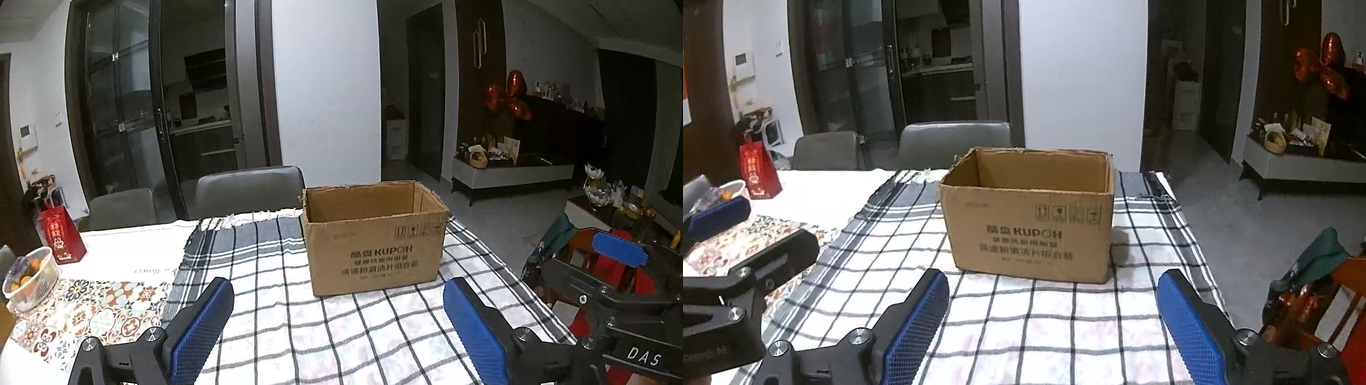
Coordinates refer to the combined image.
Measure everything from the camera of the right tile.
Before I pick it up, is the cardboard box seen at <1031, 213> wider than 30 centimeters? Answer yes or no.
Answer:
No.
